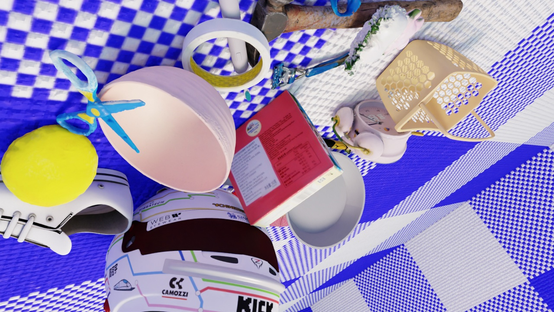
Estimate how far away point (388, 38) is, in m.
0.464
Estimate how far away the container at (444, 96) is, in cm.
64.9
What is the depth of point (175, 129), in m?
0.393
